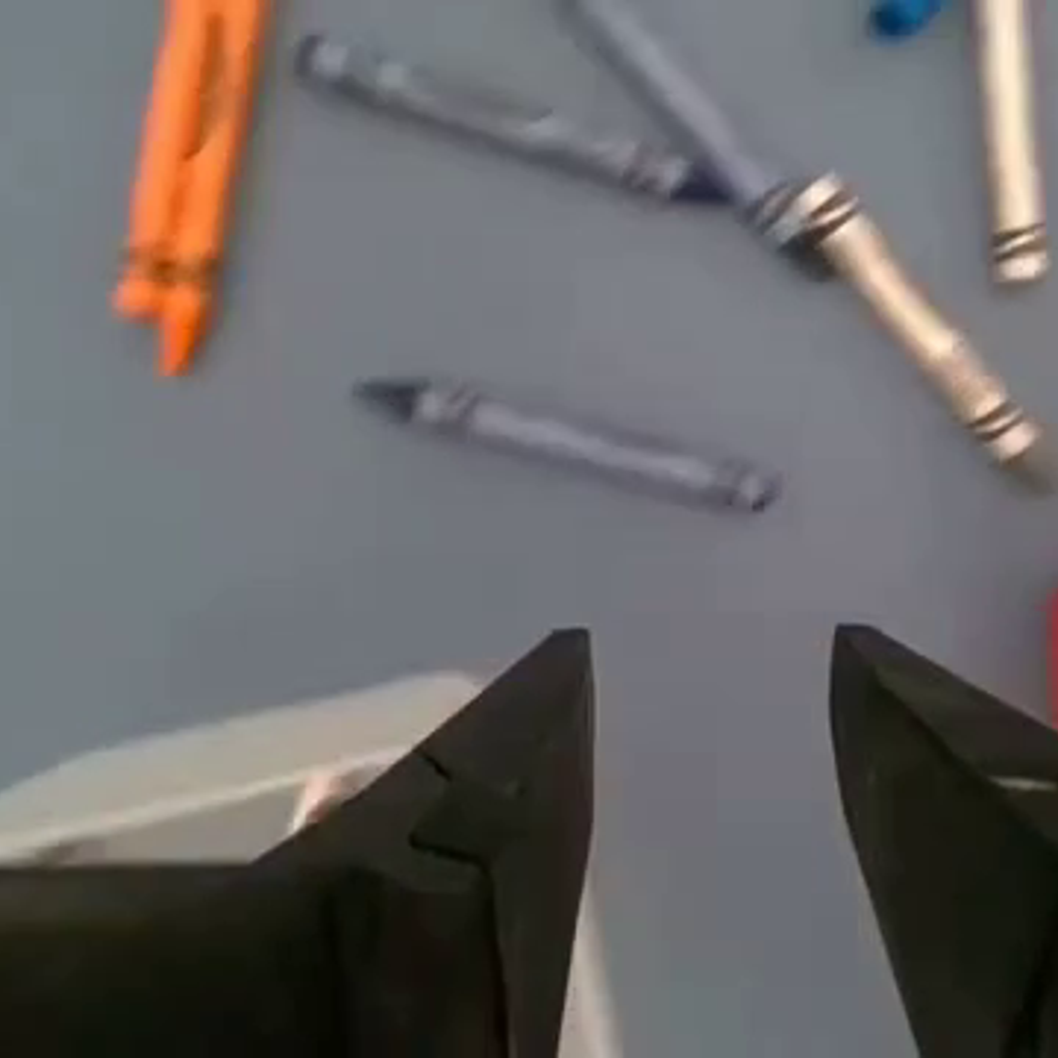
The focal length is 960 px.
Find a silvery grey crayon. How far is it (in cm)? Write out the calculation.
Pixel: (430, 98)
Endpoints: (297, 53), (721, 194)
Size in pixels = sqrt((721 - 297)^2 + (194 - 53)^2) = 447 px
Physical size: about 9.1 cm
Distance = focal length * physical size / size in pixels = 960 * 9.1 / 447 = 19.5 cm
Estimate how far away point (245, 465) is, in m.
0.207
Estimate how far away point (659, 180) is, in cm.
20.2
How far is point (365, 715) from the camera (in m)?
0.213
